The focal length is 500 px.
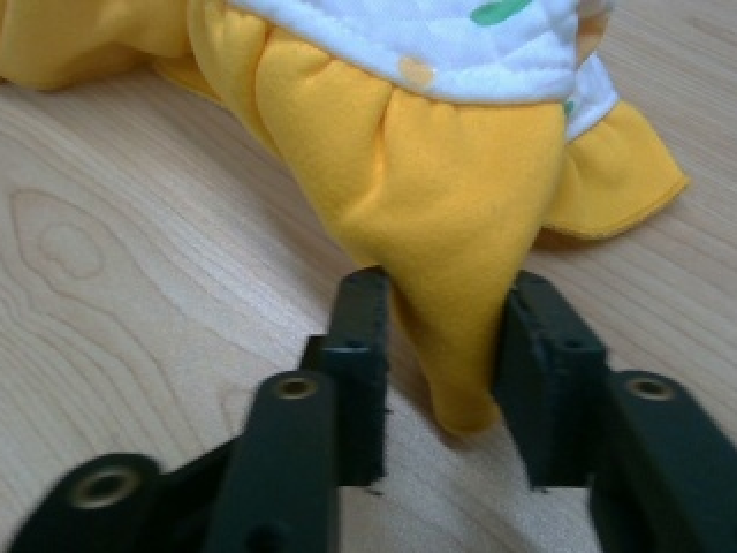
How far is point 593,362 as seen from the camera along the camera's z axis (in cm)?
6.8

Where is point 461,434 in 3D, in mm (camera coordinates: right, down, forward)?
(21, 36, 112)

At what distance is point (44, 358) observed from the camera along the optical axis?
12.8cm

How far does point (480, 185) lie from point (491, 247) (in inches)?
0.43

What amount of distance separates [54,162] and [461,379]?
14.8 centimetres

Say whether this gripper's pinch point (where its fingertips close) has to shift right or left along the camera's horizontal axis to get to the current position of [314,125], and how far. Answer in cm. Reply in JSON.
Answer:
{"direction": "left", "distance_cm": 2.5}

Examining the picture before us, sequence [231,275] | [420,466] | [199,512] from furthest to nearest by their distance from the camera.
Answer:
1. [231,275]
2. [420,466]
3. [199,512]

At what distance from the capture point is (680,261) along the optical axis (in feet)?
0.442

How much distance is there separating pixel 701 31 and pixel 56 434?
9.96 inches

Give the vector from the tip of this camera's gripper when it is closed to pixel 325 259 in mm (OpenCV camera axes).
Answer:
(-27, -11, 29)

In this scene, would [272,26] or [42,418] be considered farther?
[42,418]

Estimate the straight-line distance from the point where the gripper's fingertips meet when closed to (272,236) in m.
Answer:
0.057

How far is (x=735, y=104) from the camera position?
167 mm

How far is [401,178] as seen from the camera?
3.42 inches

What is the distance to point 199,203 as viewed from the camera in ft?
0.501

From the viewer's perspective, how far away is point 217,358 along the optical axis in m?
0.126

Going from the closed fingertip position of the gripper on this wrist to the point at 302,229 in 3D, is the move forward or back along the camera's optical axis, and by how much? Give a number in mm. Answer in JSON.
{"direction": "forward", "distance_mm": 34}

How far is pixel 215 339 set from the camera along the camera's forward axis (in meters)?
0.129

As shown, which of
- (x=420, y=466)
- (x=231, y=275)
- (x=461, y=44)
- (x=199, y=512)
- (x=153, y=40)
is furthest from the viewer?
(x=153, y=40)

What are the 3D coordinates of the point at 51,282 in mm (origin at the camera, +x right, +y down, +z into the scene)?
(-86, 2, 140)

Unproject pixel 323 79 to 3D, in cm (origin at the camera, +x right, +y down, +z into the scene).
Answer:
(-0.8, -3.5, 9.0)

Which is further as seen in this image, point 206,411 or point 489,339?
point 206,411

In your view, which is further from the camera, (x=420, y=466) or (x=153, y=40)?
(x=153, y=40)

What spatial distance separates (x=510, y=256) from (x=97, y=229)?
0.397ft

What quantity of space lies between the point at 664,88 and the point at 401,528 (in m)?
0.170

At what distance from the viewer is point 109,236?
5.80 inches

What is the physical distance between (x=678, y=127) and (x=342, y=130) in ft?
0.438
